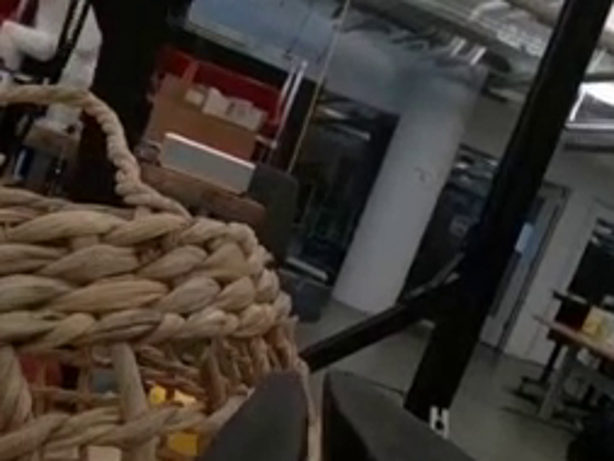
* **point 49,270 z distance from camera:** 171 mm
* **point 401,222 z distance from camera:** 5180 mm
* **point 282,399 z distance from camera:** 94 mm
* **point 445,202 z distance from camera:** 5233 mm
* **point 156,319 z distance from camera:** 183 mm
* **point 40,49 z distance from camera:** 2547 mm
